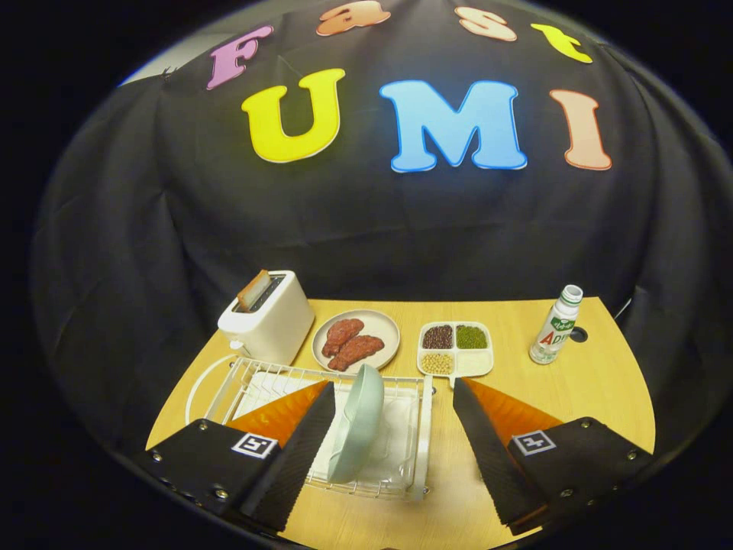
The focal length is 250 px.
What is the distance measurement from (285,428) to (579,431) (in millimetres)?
124

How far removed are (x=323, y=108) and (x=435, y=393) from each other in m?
0.746

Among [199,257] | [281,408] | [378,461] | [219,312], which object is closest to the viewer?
[281,408]

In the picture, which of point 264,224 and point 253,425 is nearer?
point 253,425

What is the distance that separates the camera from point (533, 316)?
1.675 ft

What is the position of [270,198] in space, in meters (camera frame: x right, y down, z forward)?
(-0.267, -0.238, 0.625)

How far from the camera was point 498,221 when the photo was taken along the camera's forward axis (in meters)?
0.566

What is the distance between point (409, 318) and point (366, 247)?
24.7cm

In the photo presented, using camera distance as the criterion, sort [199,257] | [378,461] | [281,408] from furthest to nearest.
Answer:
[199,257]
[378,461]
[281,408]

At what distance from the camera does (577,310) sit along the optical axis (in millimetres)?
300

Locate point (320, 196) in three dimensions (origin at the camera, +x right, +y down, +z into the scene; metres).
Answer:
(-0.123, -0.230, 0.609)

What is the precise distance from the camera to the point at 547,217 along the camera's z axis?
0.523m

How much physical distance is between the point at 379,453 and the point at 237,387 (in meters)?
0.330

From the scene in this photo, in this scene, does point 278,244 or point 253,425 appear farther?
point 278,244

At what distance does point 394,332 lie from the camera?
53.1 centimetres

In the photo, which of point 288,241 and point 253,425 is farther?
point 288,241

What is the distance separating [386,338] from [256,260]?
0.503 metres

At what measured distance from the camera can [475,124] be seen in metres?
0.439

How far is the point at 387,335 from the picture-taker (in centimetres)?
53.4

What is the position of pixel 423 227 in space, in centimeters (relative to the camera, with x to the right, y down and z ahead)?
(14.3, -14.1, 61.7)

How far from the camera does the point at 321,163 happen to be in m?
0.557

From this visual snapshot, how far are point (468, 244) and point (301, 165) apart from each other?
0.495 m

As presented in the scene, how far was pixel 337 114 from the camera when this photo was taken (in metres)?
0.476
